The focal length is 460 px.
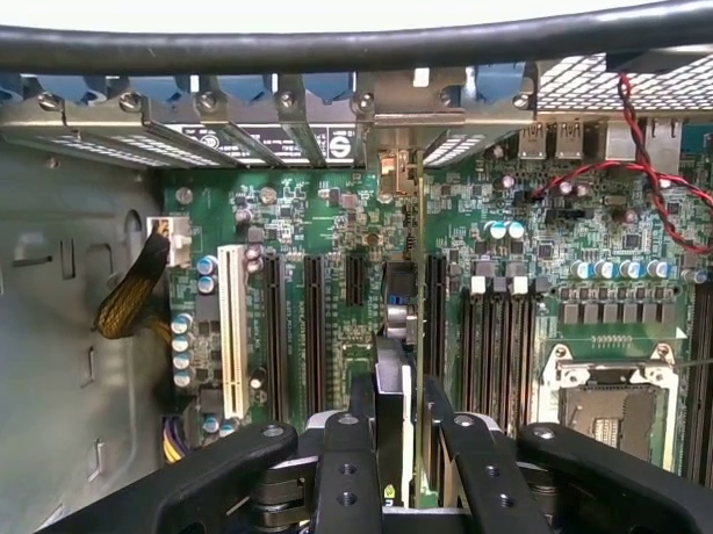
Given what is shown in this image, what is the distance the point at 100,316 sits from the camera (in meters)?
0.17

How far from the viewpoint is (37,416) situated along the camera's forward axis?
0.486 feet

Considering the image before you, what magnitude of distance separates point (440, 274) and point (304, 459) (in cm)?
14.2

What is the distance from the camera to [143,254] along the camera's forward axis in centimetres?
17.6

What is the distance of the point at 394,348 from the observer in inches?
6.05

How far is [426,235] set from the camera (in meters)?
0.23

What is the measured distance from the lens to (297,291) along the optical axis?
0.770 feet

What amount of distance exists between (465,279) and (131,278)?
0.15 meters

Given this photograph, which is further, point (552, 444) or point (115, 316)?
point (115, 316)

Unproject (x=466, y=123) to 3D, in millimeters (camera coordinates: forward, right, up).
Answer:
(121, 29, 38)

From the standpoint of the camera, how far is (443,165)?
0.720ft

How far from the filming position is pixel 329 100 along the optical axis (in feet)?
0.38

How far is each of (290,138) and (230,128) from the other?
2.5cm

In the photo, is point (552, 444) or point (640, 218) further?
point (640, 218)

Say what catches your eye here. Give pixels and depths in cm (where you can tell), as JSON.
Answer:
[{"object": "motherboard", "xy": [326, 218], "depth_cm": 23.2}, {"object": "gpu", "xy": [422, 288]}]

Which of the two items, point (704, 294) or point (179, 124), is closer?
point (179, 124)

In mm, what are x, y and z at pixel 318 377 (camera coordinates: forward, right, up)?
(236, -20, -57)

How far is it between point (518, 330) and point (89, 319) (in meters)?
0.20
